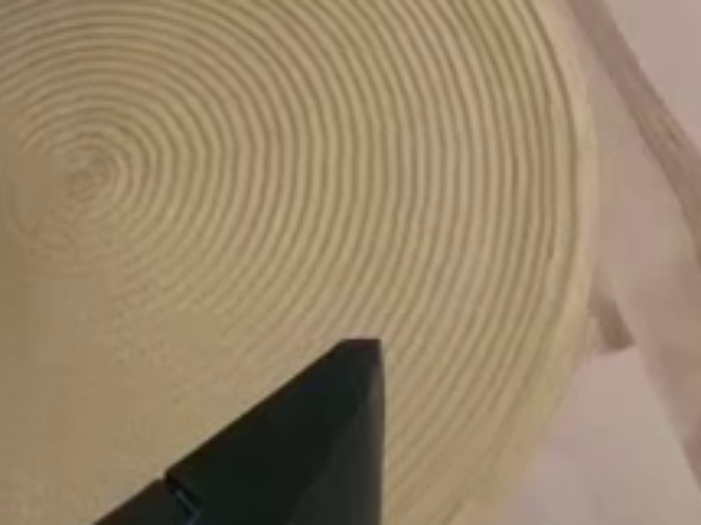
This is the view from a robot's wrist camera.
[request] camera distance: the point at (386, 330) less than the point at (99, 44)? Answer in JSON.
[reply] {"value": true}
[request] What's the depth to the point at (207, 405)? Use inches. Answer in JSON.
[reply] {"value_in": 13.7}
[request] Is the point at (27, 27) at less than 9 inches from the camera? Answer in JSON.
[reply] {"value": false}
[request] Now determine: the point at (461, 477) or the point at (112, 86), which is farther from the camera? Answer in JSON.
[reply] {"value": "point at (112, 86)"}
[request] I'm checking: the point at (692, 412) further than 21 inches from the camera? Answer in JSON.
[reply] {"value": false}
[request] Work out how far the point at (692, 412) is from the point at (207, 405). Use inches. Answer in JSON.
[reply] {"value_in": 6.0}
